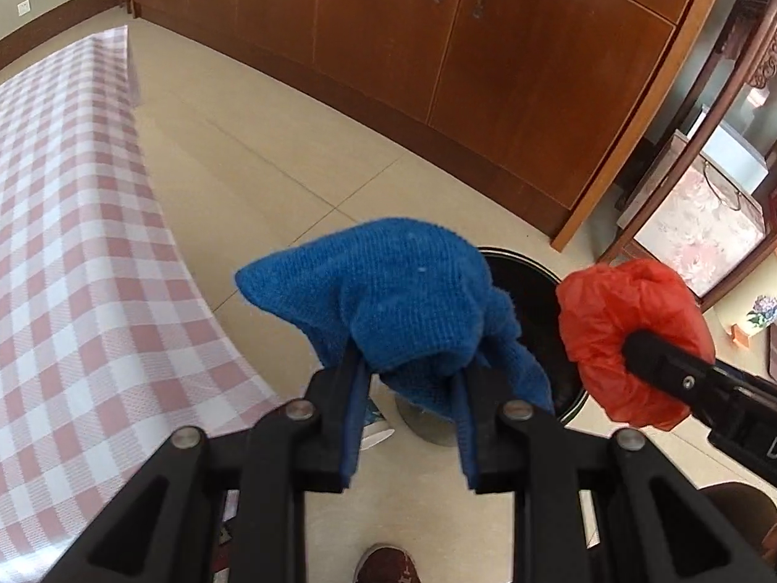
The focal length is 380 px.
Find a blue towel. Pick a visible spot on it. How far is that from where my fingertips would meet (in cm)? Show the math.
Where the fingertips would meet: pixel (406, 340), depth ≈ 13.1 cm
Blue towel: pixel (406, 288), depth ≈ 9.5 cm
Ahead = object depth - fingertip depth = 9.5 - 13.1 = -3.6 cm
Right of the fingertips ≈ 0.0 cm
Down from the fingertips ≈ -2.3 cm
Straight-line distance = √(ahead² + right² + down²) = √((-3.6)² + 0.0² + (-2.3)²) = 4.3 cm
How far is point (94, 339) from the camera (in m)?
0.117
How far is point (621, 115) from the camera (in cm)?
56.7
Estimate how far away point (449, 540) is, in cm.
43.4
